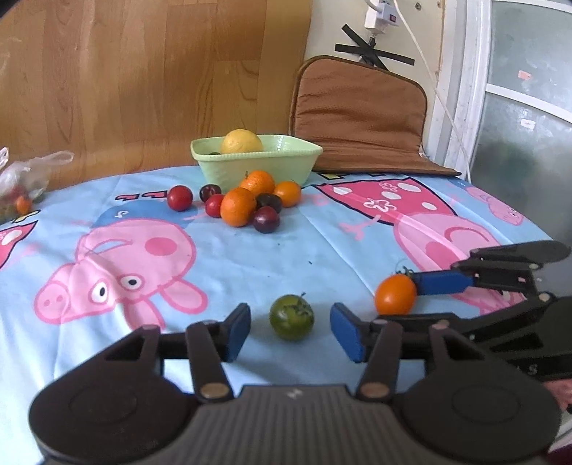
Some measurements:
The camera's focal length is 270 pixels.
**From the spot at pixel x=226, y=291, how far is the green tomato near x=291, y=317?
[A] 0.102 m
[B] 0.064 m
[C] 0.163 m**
B

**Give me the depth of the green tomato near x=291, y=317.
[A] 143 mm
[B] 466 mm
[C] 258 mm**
A

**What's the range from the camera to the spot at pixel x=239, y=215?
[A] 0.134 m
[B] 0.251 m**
B

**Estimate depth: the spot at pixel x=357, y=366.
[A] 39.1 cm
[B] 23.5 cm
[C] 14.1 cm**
C

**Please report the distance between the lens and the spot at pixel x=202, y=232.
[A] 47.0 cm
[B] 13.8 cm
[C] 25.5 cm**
C

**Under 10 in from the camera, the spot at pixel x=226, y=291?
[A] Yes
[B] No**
A

